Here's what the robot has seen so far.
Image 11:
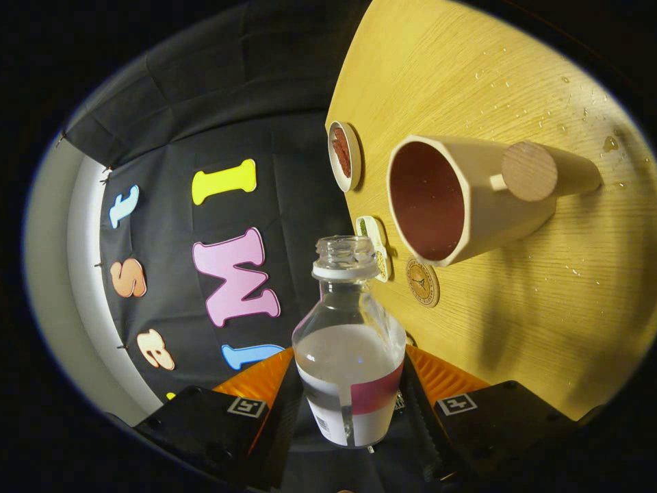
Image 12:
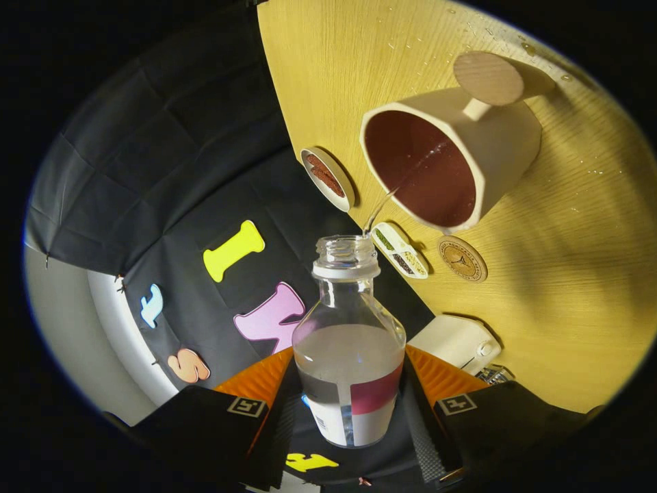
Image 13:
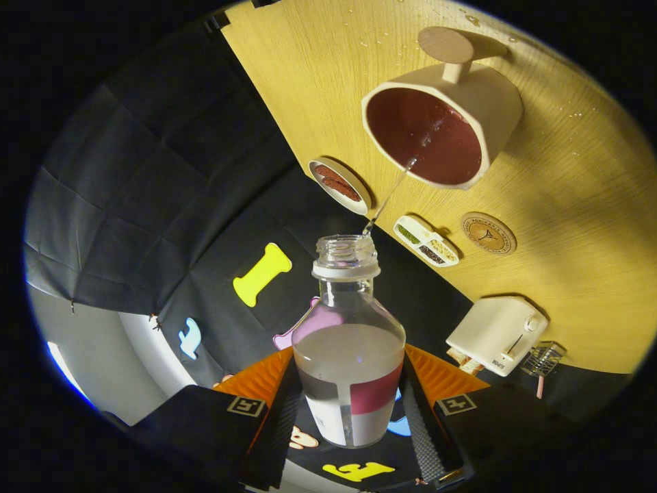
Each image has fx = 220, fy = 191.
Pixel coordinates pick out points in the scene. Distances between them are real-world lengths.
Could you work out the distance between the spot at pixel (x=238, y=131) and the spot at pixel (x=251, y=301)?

Approximately 32.4 inches.

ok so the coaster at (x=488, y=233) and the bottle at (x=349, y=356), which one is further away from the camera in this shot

The coaster lies farther out.

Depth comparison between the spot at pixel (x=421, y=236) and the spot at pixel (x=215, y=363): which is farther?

The spot at pixel (x=215, y=363).

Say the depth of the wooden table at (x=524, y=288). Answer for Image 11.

Roughly 5.1 inches from the viewpoint.

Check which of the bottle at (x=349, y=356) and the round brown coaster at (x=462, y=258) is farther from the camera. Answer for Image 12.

The round brown coaster, it's more distant.

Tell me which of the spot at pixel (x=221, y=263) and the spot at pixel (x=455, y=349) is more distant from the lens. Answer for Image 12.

The spot at pixel (x=221, y=263) is the more distant one.

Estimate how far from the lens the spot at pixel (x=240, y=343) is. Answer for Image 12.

The spot at pixel (x=240, y=343) sits about 30.3 inches away.

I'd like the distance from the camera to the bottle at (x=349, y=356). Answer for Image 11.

About 3.6 inches.

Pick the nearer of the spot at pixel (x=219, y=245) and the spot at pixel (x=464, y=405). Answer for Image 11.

the spot at pixel (x=464, y=405)

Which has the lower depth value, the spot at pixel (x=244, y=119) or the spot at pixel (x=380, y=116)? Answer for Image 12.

It looks like the spot at pixel (x=380, y=116) is nearer.

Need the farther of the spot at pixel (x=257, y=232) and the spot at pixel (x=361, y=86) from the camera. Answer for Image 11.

That would be the spot at pixel (x=257, y=232).

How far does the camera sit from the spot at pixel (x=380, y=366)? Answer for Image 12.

Maybe 3.5 inches.

